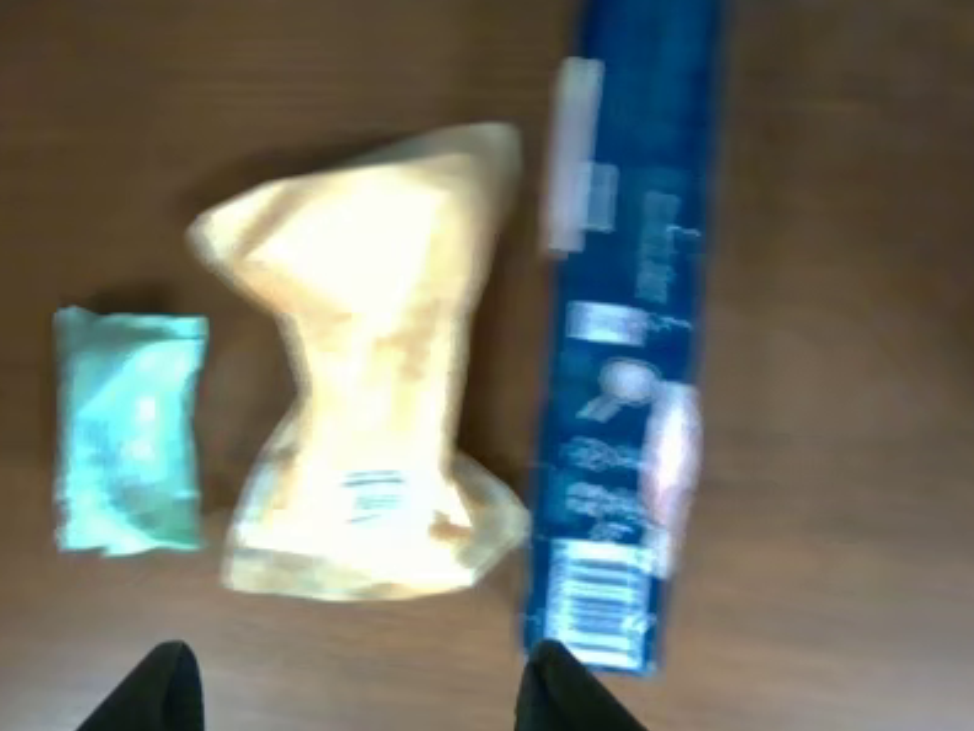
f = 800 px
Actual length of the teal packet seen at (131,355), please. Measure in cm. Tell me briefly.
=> Approximately 11.6 centimetres.
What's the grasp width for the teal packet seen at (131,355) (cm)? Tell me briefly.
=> Maybe 5.9 centimetres.
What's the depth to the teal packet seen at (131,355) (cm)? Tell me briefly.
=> It's roughly 36.9 centimetres from the lens.
